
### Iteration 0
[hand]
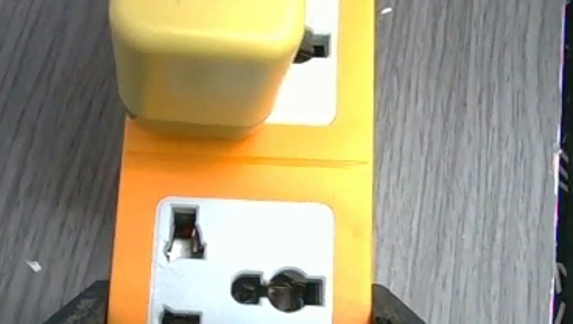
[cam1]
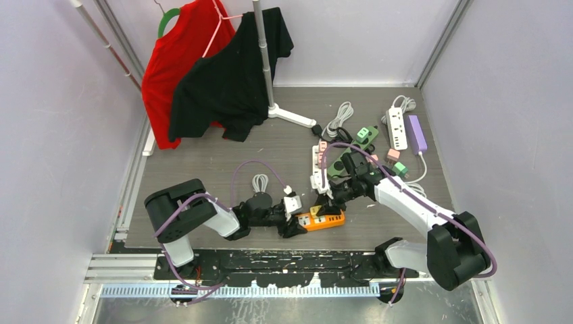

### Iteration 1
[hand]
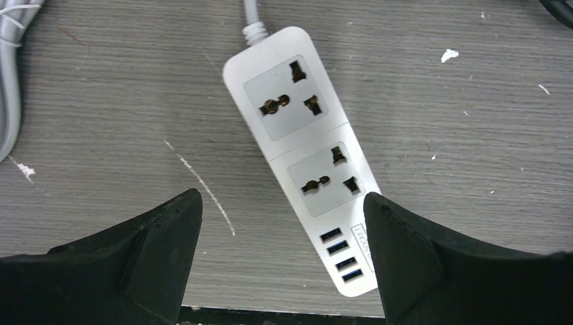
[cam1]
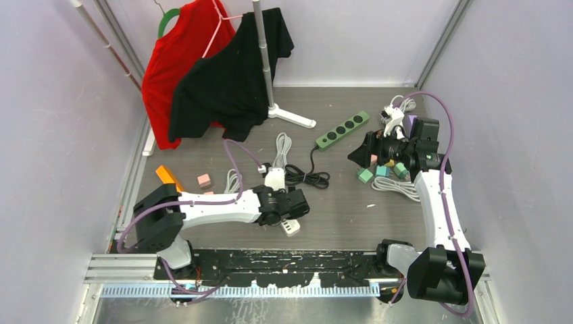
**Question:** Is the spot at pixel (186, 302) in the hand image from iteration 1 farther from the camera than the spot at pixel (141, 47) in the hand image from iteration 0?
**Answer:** yes

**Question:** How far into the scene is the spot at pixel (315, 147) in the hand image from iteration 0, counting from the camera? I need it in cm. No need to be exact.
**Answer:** around 13 cm

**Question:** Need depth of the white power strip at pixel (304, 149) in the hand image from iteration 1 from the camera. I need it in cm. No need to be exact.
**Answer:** around 16 cm

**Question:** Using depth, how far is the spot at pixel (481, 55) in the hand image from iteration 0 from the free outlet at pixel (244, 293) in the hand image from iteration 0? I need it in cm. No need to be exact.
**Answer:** around 11 cm

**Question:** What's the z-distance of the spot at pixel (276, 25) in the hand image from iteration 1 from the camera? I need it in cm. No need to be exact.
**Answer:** around 17 cm

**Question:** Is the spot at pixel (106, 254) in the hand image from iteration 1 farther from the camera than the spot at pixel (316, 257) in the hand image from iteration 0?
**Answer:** no

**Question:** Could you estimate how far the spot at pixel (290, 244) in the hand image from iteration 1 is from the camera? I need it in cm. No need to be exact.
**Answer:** around 21 cm

